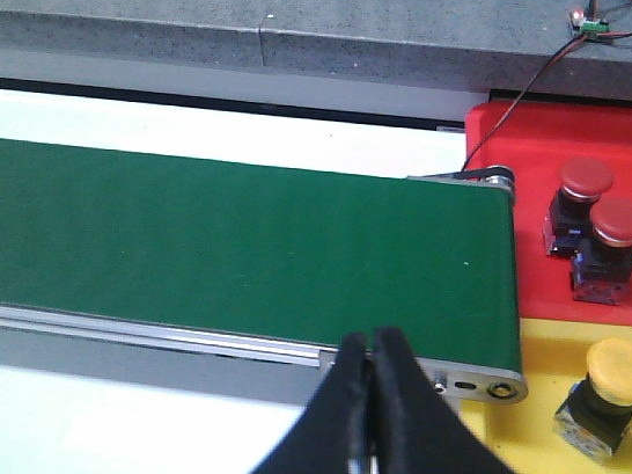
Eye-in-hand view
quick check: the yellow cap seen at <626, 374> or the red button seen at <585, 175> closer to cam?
the yellow cap

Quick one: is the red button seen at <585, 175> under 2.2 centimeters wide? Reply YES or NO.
NO

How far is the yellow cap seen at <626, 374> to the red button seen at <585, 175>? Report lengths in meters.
0.164 meters

